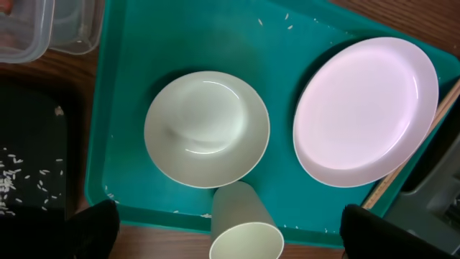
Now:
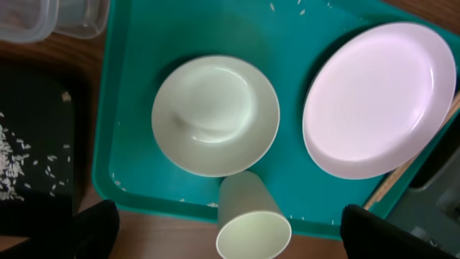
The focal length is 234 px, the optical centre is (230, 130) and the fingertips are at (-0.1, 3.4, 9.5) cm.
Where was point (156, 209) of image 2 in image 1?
[149, 221]
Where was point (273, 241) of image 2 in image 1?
[265, 251]
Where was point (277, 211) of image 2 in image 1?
[269, 222]
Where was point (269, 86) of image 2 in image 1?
[259, 99]
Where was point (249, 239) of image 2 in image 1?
[242, 250]
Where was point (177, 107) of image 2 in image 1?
[169, 120]
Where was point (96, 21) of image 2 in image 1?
[89, 38]
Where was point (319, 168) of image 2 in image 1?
[311, 178]
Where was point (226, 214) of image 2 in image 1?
[219, 225]
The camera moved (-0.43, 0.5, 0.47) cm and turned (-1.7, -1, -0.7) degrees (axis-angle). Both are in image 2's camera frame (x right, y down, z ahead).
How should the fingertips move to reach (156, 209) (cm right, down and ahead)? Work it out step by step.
In image 1: (149, 221)
Lens distortion: small
Corrected for the turn = (149, 221) rotated by (1.7, 1, 0.7) degrees = (153, 212)
Shift in x = 153 − 156 = -3 px, too small to triangulate
Estimated depth ≈ 29.4 cm
Right of the camera = (x − centre x) × depth ÷ focal length = (156 − 230) × 29.4 ÷ 234 = -9.3 cm
Down from the camera = (y − centre y) × depth ÷ focal length = (209 − 130) × 29.4 ÷ 234 = 9.9 cm
From the fingertips = (right, down, depth) − fingertips = (-9.3, 9.9, 29.4) − (-0.1, 3.4, 9.5) = (-9.2, 6.5, 19.9) cm
Would closing now pinch that exact spot? no
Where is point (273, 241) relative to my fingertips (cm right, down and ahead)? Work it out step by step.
In image 1: (265, 251)
Lens distortion: small
Corrected for the turn = (265, 251) rotated by (1.7, 1, 0.7) degrees = (267, 243)
Shift in x = 267 − 273 = -6 px, too small to triangulate
Estimated depth ≈ 24.6 cm
Right of the camera = (x − centre x) × depth ÷ focal length = (273 − 230) × 24.6 ÷ 234 = 4.5 cm
Down from the camera = (y − centre y) × depth ÷ focal length = (241 − 130) × 24.6 ÷ 234 = 11.7 cm
From the fingertips = (right, down, depth) − fingertips = (4.5, 11.7, 24.6) − (-0.1, 3.4, 9.5) = (4.6, 8.3, 15.1) cm
Would closing now pinch that exact spot? no
